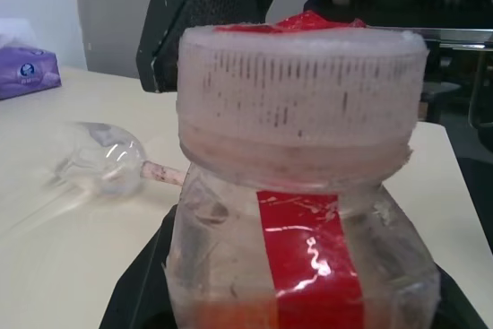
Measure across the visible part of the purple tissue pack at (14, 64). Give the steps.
Actual size ≈ 8.3 cm
Edge pixels: (11, 46), (20, 94)
Size in pixels = √((20 - 11)² + (94 - 46)²) = 49 px
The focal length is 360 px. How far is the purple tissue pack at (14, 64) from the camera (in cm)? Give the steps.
Depth = focal length × actual size / size in pixels = 360 × 8.3 / 49 = 61.0 cm
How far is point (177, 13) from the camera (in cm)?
6.9
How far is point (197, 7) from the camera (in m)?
0.070
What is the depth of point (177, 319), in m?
0.060
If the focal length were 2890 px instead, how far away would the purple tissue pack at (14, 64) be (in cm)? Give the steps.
Depth = focal length × actual size / size in pixels = 2890 × 8.3 / 49 = 489.5 cm
